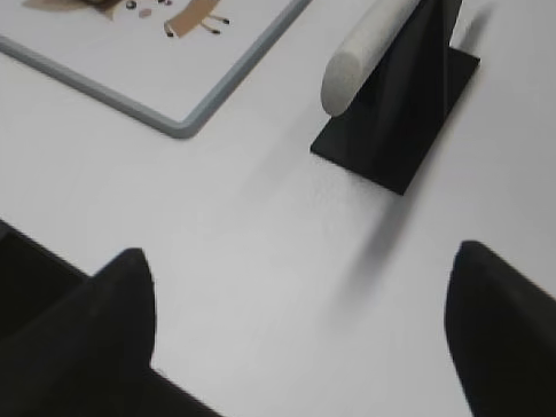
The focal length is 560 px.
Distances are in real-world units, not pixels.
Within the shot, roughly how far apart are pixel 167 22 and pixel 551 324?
18.16 inches

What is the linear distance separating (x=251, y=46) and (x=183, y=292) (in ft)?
0.71

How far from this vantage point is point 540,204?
1.293 feet

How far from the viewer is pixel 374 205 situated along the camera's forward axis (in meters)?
0.40

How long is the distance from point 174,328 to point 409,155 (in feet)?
0.67

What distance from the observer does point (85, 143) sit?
0.43 m

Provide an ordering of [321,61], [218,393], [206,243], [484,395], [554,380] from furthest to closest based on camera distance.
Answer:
[321,61]
[206,243]
[218,393]
[484,395]
[554,380]

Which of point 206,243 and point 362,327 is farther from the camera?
point 206,243

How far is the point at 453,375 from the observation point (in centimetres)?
33.8

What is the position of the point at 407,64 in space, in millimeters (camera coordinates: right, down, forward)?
(84, -93, 355)

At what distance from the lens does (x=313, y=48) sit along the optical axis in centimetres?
47.8

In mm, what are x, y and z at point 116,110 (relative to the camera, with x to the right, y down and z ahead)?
(-126, -77, 446)

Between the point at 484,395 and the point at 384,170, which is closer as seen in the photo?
the point at 484,395

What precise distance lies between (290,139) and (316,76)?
0.227 feet

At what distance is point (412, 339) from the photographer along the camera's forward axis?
349 millimetres

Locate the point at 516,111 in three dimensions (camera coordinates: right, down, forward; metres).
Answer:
(0.190, -0.077, 0.437)

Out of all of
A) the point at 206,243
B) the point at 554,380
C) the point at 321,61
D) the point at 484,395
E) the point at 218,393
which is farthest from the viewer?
the point at 321,61

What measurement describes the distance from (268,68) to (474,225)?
0.21 m

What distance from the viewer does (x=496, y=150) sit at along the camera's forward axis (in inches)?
16.48

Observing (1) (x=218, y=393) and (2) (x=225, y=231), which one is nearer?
(1) (x=218, y=393)

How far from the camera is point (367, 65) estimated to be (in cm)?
27.5

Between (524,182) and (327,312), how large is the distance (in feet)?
0.58

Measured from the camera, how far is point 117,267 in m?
0.11
